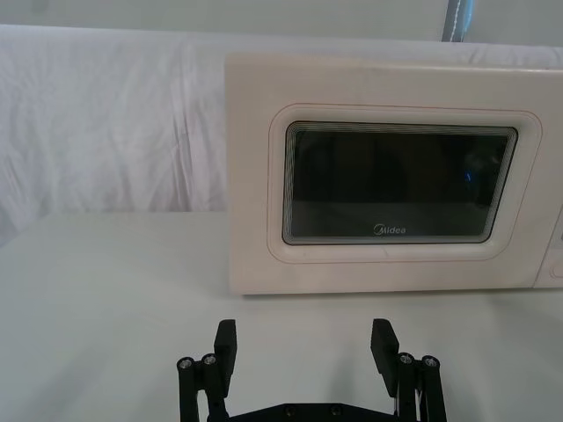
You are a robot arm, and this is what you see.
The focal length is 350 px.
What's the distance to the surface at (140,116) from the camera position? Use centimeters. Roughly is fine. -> Estimated at 62 centimeters.
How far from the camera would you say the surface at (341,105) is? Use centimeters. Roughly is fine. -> It's roughly 30 centimeters from the lens.
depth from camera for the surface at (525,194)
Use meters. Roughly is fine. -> Looks like 0.36 meters.
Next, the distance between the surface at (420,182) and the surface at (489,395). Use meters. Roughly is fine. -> roughly 0.20 meters
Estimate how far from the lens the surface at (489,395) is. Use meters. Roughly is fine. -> About 0.29 meters from the camera.
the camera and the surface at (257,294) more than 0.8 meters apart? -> nope
